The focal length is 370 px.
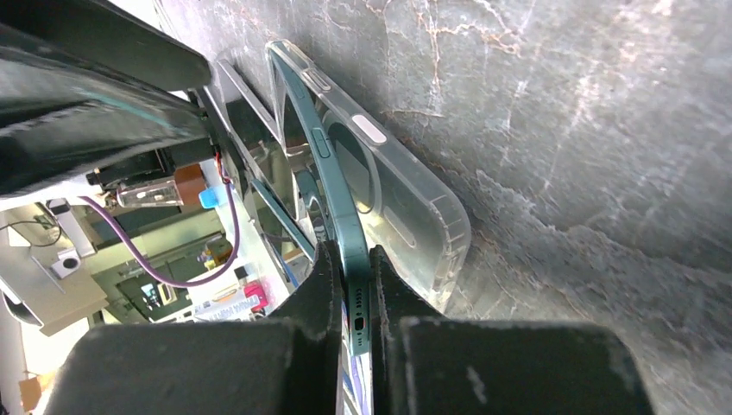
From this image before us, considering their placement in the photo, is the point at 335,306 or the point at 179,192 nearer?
the point at 335,306

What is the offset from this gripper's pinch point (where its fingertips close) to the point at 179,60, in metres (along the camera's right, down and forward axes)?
(-0.081, -0.083, 0.015)

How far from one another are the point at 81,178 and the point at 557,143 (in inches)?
18.22

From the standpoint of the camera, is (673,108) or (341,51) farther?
(341,51)

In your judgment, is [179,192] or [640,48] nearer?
[640,48]

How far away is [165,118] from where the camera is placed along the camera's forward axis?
0.144 meters

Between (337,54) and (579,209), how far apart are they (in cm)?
11.4

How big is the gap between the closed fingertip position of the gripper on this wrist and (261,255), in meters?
0.429

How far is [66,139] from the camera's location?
140 mm

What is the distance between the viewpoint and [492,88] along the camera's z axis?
9.5 cm

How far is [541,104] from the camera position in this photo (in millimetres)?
85

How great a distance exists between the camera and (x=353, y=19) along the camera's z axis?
0.138 metres

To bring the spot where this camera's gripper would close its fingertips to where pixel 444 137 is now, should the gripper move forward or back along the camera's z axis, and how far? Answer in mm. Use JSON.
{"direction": "back", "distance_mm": 32}

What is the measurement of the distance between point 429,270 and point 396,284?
3.3cm

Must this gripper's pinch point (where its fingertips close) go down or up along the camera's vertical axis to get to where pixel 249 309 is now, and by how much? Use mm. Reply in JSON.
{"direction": "down", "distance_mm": 170}

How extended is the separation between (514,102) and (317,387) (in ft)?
0.255

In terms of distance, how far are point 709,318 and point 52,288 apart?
95.5 centimetres

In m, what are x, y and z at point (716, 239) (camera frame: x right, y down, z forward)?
(0.063, 0.005, 0.066)

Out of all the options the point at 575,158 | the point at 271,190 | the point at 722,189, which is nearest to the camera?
the point at 722,189

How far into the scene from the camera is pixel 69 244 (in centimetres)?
79.6

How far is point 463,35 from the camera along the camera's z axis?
0.319ft

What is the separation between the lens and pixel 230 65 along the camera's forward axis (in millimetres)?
316

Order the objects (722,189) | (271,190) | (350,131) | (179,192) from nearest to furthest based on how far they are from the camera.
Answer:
(722,189) → (350,131) → (271,190) → (179,192)

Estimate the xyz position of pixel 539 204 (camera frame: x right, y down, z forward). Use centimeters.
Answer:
(4.5, -0.1, 9.6)

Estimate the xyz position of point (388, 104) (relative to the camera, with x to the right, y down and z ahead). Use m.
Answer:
(0.009, -0.039, 0.138)

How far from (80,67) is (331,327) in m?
0.126

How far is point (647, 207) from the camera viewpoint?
74 mm
